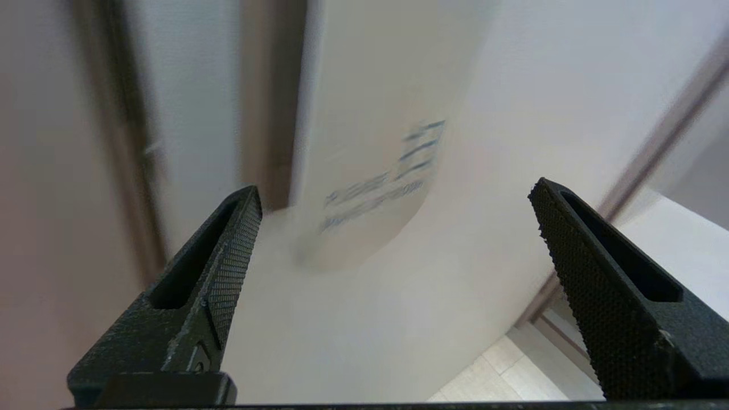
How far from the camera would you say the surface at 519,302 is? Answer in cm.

About 95 centimetres

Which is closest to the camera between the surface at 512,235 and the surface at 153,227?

The surface at 153,227

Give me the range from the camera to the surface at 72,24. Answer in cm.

About 13 centimetres

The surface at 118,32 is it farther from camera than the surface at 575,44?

No

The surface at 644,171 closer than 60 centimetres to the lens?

No

